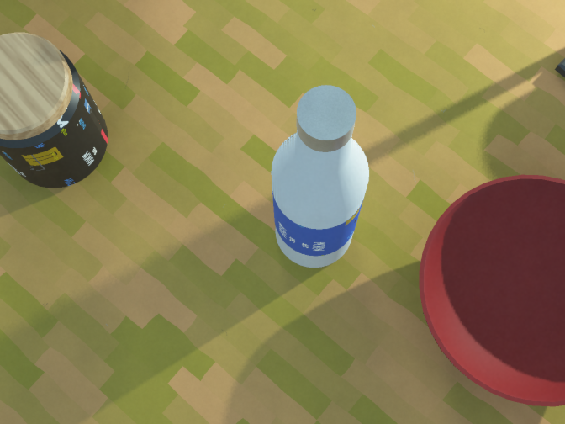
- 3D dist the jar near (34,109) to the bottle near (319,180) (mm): 208
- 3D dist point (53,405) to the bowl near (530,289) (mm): 366
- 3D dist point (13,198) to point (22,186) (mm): 12
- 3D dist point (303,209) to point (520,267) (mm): 217
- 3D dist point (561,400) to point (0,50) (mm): 446
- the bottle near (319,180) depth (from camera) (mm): 458
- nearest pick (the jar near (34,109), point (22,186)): jar near (34,109)
